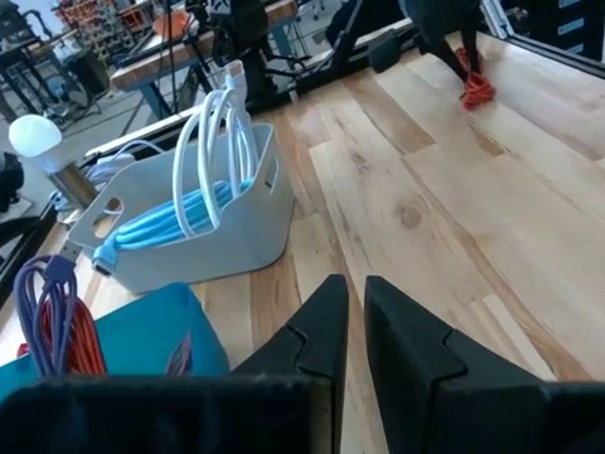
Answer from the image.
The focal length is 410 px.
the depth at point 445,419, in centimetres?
About 5.5cm from the camera.
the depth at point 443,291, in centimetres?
About 28.5cm from the camera.
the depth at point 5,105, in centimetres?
About 443.3cm from the camera.
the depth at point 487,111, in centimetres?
About 44.5cm from the camera.
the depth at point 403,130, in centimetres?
About 48.0cm from the camera.
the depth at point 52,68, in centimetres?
About 464.1cm from the camera.
